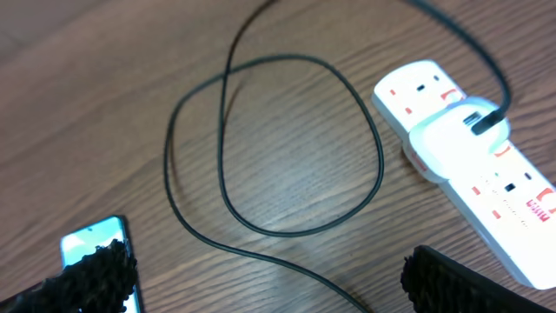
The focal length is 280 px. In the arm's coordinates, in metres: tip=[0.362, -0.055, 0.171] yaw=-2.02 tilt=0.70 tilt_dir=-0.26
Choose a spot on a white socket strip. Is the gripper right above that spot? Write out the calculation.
White socket strip: at (502, 198)
Going straight down, the gripper lands at: (305, 239)
Gap right in the image ≈ 0.160 m
Gap up in the image ≈ 0.034 m
Image right, in the arm's axes = (cos(yaw), sin(yaw)) = (cos(-2.02), sin(-2.02)) = (-0.434, -0.901)
Image up, in the arm's axes = (-sin(yaw), cos(yaw)) = (0.901, -0.434)
Move = gap right × image right + gap up × image up = 0.160 × (-0.434, -0.901) + 0.034 × (0.901, -0.434) = (-0.039, -0.159) m
Target = tip + move = (0.362, -0.055) + (-0.039, -0.159) = (0.323, -0.214) m
Distance to move = √((-0.039)² + (-0.159)²) = 0.164 m
Lined up (within 0.02 m)? 0.164 ≥ 0.02, so no
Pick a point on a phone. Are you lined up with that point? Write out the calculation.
Phone: at (80, 243)
Going straight down, the gripper lands at: (305, 239)
Gap right in the image ≈ -0.238 m
Gap up in the image ≈ -0.007 m
Image right, in the arm's axes = (cos(yaw), sin(yaw)) = (cos(-2.02), sin(-2.02)) = (-0.434, -0.901)
Image up, in the arm's axes = (-sin(yaw), cos(yaw)) = (0.901, -0.434)
Move = gap right × image right + gap up × image up = -0.238 × (-0.434, -0.901) + (-0.007) × (0.901, -0.434) = (0.097, 0.217) m
Target = tip + move = (0.362, -0.055) + (0.097, 0.217) = (0.459, 0.162) m
Distance to move = √(0.097² + 0.217²) = 0.238 m
Lined up (within 0.02 m)? 0.238 ≥ 0.02, so no
